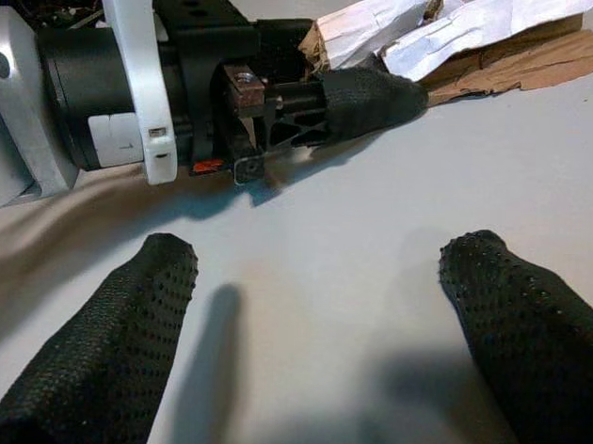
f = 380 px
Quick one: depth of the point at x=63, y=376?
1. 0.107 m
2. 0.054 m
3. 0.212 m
2
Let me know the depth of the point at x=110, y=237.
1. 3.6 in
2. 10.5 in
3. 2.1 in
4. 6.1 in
4
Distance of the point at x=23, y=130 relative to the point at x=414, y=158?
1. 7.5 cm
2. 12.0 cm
2
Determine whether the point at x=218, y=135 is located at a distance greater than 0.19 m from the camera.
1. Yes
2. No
2
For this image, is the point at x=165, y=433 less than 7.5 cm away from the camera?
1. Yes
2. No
2
